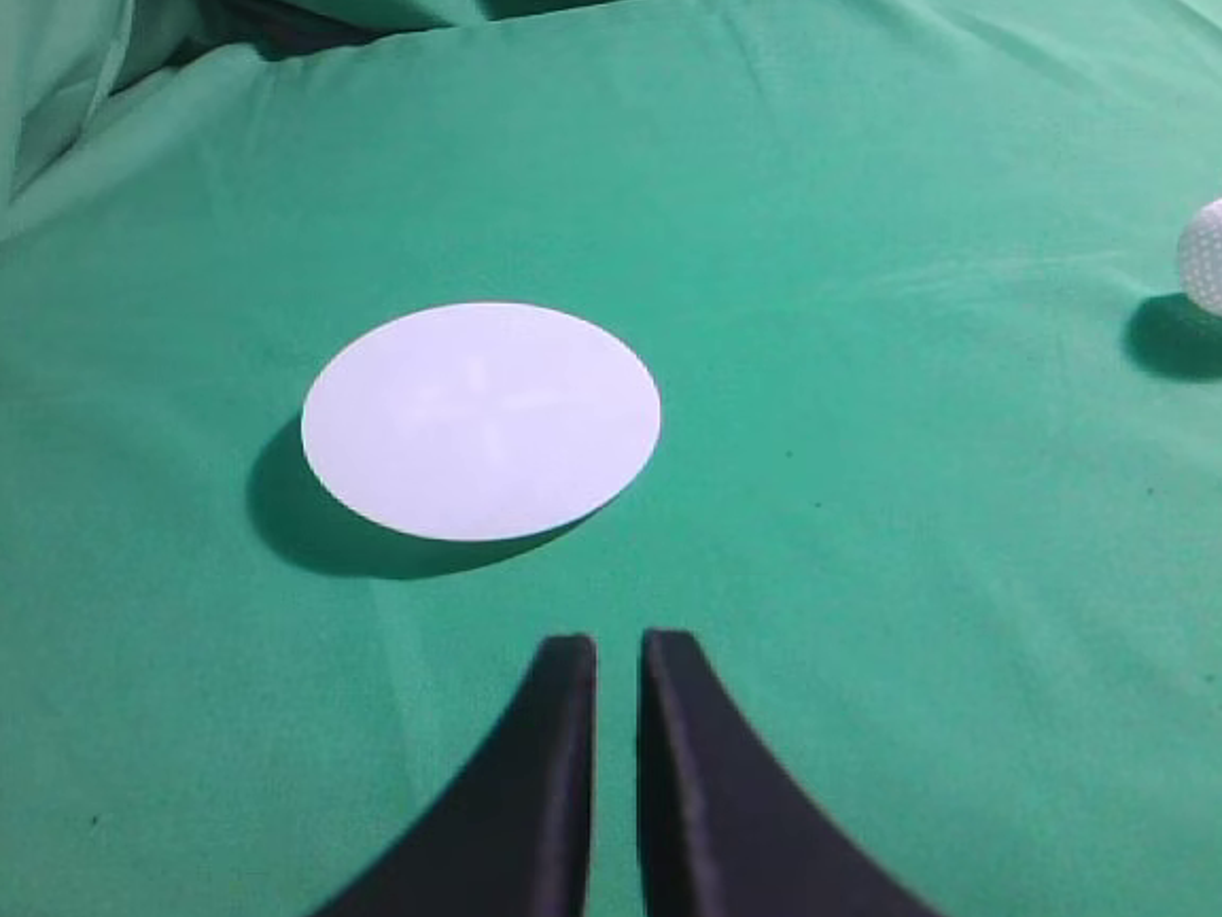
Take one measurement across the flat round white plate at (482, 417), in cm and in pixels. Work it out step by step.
Actual span ~ 11.8 cm
Edge pixels: (302, 421), (660, 421)
Span in pixels = 660 - 302 = 358 px
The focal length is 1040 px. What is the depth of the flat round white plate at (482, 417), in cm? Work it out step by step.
Depth = focal length * actual span / span in pixels = 1040 * 11.8 / 358 = 34.3 cm
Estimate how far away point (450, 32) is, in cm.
65.7
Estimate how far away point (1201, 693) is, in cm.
24.9
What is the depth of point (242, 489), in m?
0.344
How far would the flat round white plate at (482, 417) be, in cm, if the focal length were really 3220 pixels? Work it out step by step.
Depth = focal length * actual span / span in pixels = 3220 * 11.8 / 358 = 106.1 cm
